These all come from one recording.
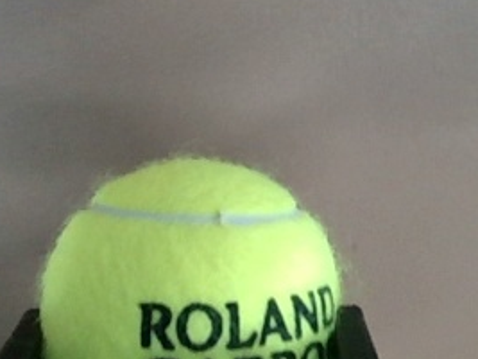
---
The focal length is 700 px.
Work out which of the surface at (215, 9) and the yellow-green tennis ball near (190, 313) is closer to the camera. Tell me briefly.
The yellow-green tennis ball near (190, 313) is in front.

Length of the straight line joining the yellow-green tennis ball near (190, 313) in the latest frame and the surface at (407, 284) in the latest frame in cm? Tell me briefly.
About 20.2cm.

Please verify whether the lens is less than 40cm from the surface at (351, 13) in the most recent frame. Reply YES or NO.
YES

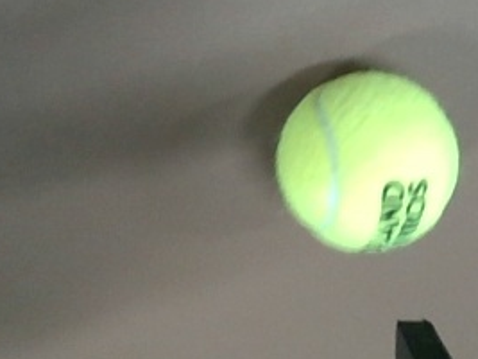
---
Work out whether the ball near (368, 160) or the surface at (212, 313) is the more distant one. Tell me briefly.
The surface at (212, 313), by depth.

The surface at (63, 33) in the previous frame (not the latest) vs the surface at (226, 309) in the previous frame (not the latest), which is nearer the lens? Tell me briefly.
The nearer one is the surface at (226, 309) in the previous frame (not the latest).

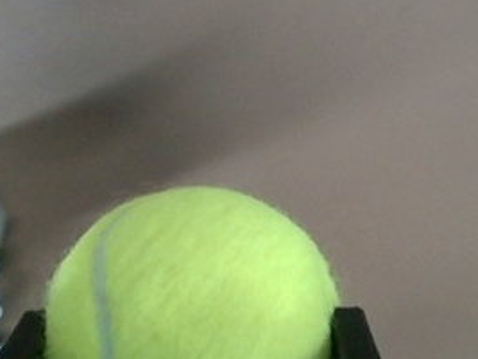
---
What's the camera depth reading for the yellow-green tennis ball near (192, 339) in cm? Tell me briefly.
Maybe 13.2cm.

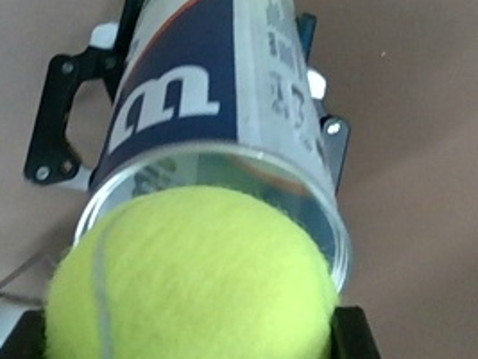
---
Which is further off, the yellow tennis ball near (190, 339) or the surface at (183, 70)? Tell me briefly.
The farther one is the surface at (183, 70).

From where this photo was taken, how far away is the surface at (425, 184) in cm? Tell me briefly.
I'd estimate 45.4cm.

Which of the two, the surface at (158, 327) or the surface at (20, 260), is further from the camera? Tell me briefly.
That's the surface at (20, 260).

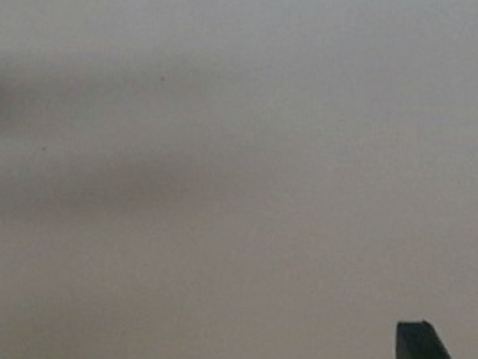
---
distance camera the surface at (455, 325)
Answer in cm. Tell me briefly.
Roughly 70.4cm.

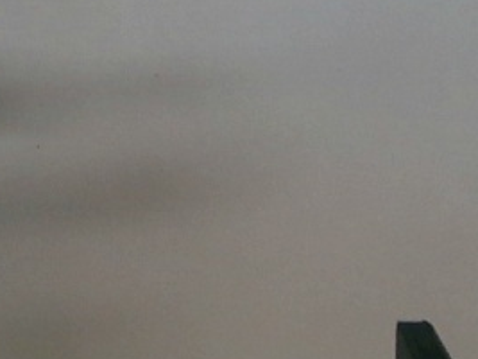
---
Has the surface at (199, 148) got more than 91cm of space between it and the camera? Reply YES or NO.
NO

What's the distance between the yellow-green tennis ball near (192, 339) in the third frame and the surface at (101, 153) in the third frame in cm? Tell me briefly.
That's roughly 32.1cm.

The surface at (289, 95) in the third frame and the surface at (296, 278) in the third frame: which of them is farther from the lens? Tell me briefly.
the surface at (289, 95) in the third frame

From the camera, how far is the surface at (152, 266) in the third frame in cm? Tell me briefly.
Approximately 14.0cm.

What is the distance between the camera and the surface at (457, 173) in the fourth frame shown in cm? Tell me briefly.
44.9cm.

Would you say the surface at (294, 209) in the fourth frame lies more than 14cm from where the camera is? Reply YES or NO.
YES

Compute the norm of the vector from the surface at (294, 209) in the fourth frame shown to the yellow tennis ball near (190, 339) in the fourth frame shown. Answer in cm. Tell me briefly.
I'd say 7.1cm.

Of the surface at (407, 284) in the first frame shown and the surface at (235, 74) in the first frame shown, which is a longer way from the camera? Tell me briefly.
That would be the surface at (407, 284) in the first frame shown.

